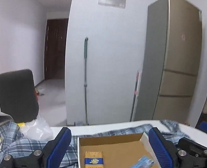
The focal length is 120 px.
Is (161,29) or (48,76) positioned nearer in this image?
(161,29)

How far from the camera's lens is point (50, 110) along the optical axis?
2.020 meters

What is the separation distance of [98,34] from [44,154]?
1.369 meters

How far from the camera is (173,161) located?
0.053 metres

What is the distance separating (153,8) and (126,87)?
1.079 m

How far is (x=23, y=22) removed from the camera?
6.299 ft

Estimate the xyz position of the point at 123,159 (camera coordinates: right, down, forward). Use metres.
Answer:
(0.062, 0.233, 0.310)

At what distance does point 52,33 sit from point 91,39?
2.966m

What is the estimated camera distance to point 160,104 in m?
1.064

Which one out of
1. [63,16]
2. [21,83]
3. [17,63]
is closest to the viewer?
[21,83]

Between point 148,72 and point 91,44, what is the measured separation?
2.367 feet

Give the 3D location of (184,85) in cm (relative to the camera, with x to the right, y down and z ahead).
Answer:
(85.5, -0.6, 103.6)

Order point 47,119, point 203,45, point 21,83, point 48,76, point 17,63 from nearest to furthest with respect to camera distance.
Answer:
point 21,83, point 203,45, point 47,119, point 17,63, point 48,76

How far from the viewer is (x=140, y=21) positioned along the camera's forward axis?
1287 mm

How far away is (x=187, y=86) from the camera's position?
3.439 ft

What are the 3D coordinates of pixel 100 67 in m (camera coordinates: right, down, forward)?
(-0.035, -0.195, 1.389)

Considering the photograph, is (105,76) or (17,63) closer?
(105,76)

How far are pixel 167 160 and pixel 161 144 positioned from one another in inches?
0.66

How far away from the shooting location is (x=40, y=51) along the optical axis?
127.39 inches

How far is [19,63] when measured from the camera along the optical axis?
2108 millimetres

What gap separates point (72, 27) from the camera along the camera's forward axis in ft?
4.007

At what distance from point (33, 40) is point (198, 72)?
3.621m

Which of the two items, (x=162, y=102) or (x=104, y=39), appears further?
(x=104, y=39)
